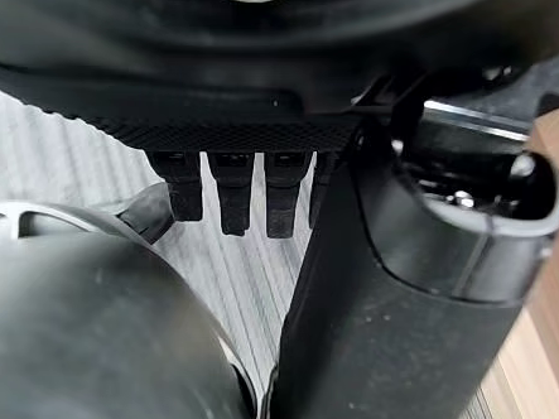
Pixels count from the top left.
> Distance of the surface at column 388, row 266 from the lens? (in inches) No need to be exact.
2 in
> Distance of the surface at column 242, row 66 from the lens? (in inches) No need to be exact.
2 in
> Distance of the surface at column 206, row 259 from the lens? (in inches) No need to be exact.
25 in
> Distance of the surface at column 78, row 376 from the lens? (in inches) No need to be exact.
3 in
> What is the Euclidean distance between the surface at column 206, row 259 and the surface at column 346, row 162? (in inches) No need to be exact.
23 in
